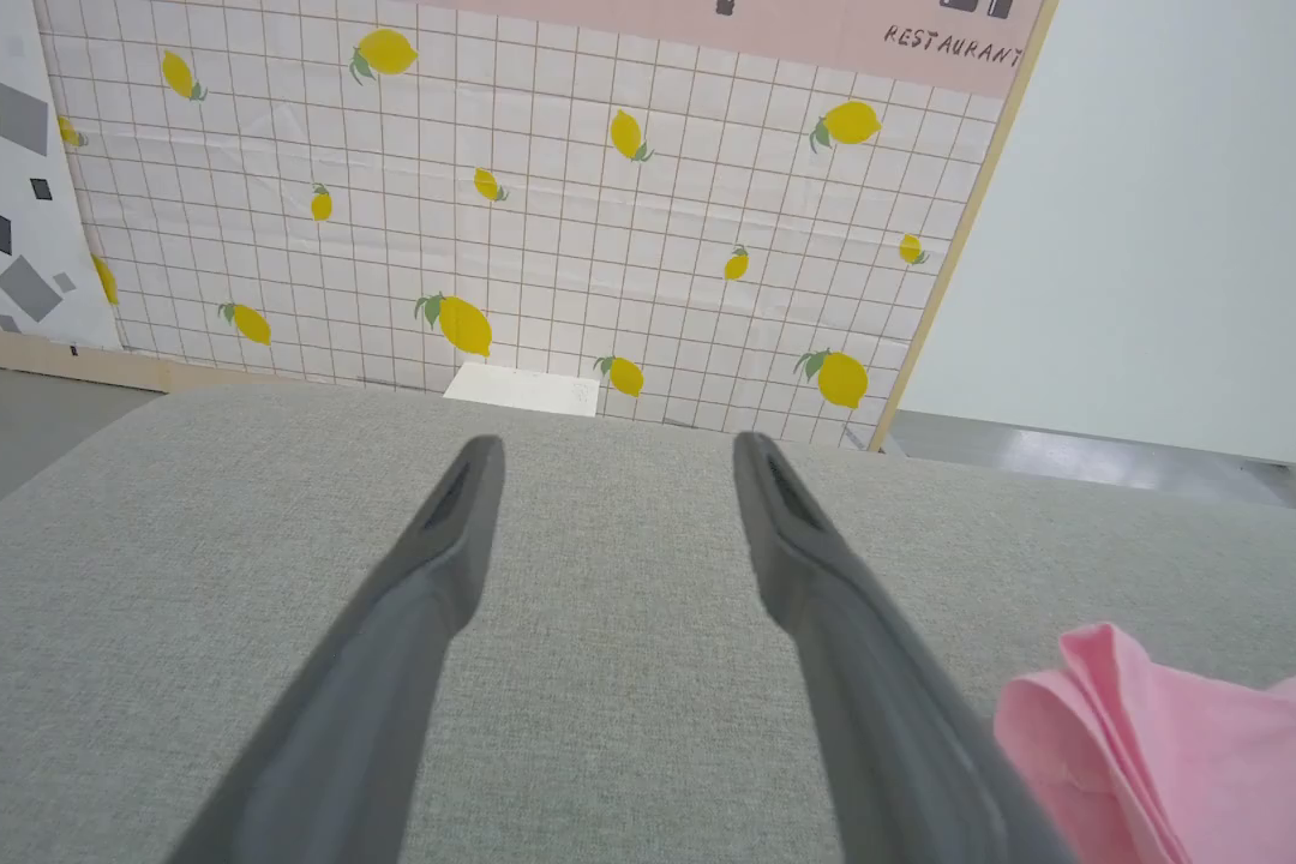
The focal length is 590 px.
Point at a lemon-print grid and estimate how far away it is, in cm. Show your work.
Position in the image: (712, 340)
Edges: (75, 156), (940, 263)
Span in pixels = √((940 - 75)² + (263 - 156)²) = 872 px
Actual span ≈ 123.1 cm
Distance = focal length · actual span / span in pixels = 590 · 123.1 / 872 = 83.3 cm
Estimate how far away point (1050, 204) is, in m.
0.92
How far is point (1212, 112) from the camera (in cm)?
84.0
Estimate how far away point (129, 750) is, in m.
0.18
